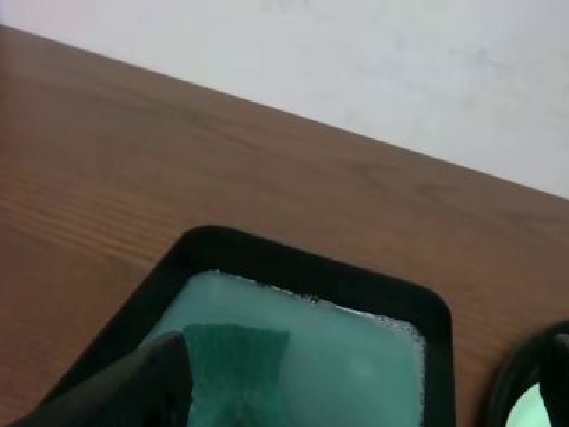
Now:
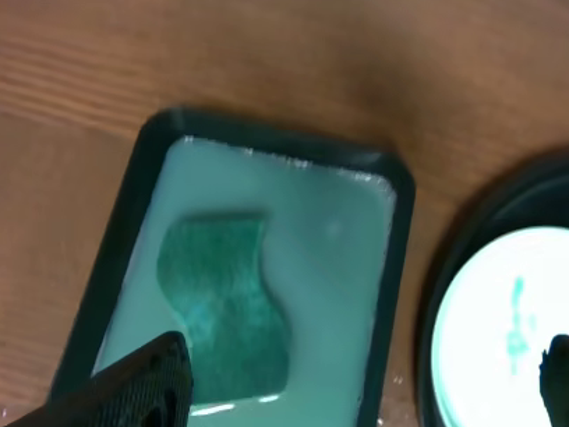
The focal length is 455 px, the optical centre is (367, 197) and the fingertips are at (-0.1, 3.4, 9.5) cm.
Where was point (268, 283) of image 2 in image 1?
[289, 411]
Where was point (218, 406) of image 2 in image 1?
out of view
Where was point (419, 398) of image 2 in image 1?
out of view
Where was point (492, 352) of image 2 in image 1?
out of view
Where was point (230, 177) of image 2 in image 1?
[252, 306]
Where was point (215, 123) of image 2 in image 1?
[251, 243]
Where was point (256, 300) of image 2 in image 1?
[279, 420]
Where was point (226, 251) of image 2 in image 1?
[252, 354]
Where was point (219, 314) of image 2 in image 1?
[235, 421]
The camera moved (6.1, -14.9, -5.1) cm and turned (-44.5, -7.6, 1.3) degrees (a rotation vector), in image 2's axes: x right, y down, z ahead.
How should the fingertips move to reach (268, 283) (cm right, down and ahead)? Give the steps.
Same point in image 1: (289, 411)
Lens distortion: small
With the camera's turn undone = (289, 411) rotated by (44.5, 7.6, -1.3) degrees = (356, 38)
Disparity in y = 38 - 283 = -245 px
Pixels from centre = 38 - 197 = -159 px
Depth = (focal length * move down - pixels from centre * move ahead) / disparity = (455 * (-14.9) - (-159) * (-5.1)) / (-245) = (-6779.5 - 810.9) / (-245) = -7590.4 / (-245) = 31.0 cm
Right of the camera = (x - centre x) * depth / focal length = (268 - 367) * 31.0 / 455 = -6.7 cm
Down from the camera = (y - centre y) * depth / focal length = (283 - 197) * 31.0 / 455 = 5.9 cm
Offset = (right, down, depth) - fingertips = (-6.7, 5.9, 31.0) - (-0.1, 3.4, 9.5) = (-6.6, 2.5, 21.5) cm
Between the fingers? no
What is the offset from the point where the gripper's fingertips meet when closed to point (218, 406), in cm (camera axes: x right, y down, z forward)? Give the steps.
Same point in image 1: out of view, so can't triangulate
Depth ~ 27.2 cm
Right of the camera = (x - centre x) * depth / focal length = (218 - 367) * 27.2 / 455 = -8.9 cm
Down from the camera = (y - centre y) * depth / focal length = (406 - 197) * 27.2 / 455 = 12.5 cm
Offset = (right, down, depth) - fingertips = (-8.9, 12.5, 27.2) - (-0.1, 3.4, 9.5) = (-8.8, 9.1, 17.7) cm
Between the fingers? no
